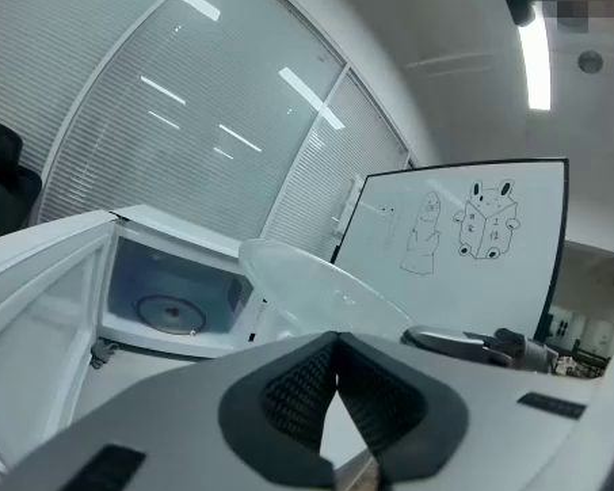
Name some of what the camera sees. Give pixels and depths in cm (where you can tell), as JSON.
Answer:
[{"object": "whiteboard", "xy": [458, 228], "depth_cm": 73.0}, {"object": "plate", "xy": [302, 284]}, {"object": "cavity floor", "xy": [172, 312], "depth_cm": 46.9}]

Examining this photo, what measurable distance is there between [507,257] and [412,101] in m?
2.081

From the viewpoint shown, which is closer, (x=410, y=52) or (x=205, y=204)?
(x=205, y=204)

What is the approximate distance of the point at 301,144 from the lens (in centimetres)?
118.7

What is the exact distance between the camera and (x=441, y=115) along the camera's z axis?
1844 mm

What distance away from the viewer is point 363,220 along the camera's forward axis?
1304 mm

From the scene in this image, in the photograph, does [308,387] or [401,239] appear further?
[401,239]

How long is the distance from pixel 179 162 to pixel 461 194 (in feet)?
4.320

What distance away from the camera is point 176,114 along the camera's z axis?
781 millimetres

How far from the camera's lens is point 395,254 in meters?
0.992

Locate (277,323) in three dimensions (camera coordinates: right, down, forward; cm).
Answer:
(-6.8, 17.3, 44.3)

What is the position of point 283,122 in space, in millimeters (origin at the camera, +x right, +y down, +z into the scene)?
(-149, -715, 1087)

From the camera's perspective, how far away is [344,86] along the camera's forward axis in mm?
1253

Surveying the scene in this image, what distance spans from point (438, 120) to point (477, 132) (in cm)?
50.8

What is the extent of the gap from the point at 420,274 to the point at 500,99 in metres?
2.207

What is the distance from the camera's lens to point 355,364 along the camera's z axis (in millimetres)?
88

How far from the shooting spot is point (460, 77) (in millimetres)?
1336
